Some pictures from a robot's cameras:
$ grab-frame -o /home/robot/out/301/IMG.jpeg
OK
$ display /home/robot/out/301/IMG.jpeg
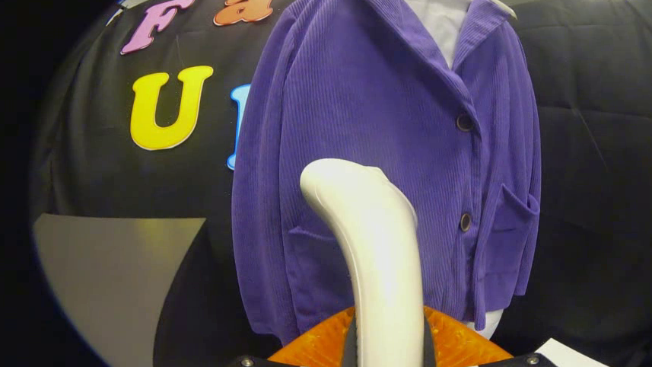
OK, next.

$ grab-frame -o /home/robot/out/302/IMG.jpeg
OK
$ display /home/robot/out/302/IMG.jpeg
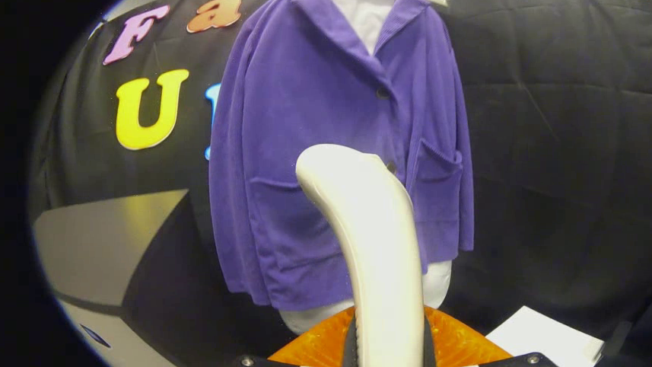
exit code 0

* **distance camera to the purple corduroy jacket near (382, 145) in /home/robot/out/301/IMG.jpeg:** 242mm
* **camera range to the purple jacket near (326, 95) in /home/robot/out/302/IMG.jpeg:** 322mm
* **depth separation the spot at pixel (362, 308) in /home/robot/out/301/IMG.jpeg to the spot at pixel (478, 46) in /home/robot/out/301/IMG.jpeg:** 117mm
